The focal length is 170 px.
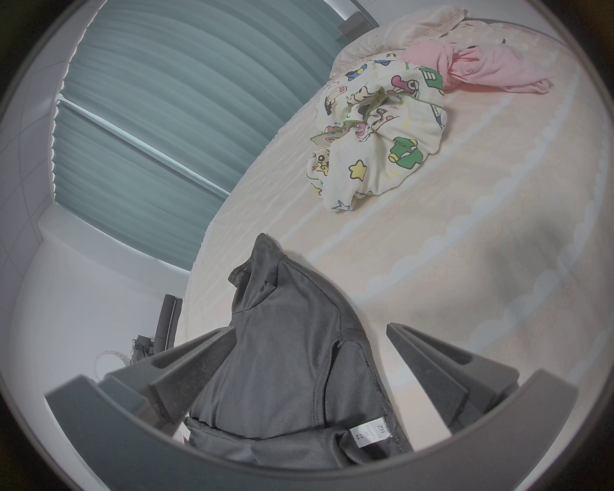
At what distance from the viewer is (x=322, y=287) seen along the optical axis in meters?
0.172

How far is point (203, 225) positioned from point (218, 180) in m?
0.639

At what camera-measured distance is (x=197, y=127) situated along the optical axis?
103.1cm

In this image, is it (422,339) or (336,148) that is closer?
(422,339)

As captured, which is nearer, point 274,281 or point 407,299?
point 407,299

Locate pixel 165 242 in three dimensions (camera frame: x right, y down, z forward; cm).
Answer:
(-191.1, -4.4, 182.4)

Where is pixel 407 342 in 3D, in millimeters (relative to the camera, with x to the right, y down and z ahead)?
(49, 47, 66)

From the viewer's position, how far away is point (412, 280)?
12.1cm

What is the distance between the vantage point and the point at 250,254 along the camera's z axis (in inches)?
14.81

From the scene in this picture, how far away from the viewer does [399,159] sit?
6.22 inches

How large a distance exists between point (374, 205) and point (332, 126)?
17.9cm

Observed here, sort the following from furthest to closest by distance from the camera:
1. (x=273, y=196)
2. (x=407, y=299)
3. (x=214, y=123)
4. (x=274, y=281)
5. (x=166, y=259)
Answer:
(x=166, y=259) → (x=214, y=123) → (x=273, y=196) → (x=274, y=281) → (x=407, y=299)

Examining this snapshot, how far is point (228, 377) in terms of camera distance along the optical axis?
0.767 feet

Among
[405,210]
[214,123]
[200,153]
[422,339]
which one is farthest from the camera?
[200,153]

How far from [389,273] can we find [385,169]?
11.3 cm

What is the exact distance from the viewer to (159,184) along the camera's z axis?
130.0 centimetres

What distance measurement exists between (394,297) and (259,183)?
631 millimetres

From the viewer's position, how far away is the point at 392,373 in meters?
0.100

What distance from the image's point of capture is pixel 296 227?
27.9 cm

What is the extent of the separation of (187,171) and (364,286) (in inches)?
70.67

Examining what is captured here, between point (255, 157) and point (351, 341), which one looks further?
point (255, 157)

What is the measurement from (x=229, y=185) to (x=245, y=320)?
1.560 metres

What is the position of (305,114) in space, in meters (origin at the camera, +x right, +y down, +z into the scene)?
(-0.006, -0.627, 0.666)
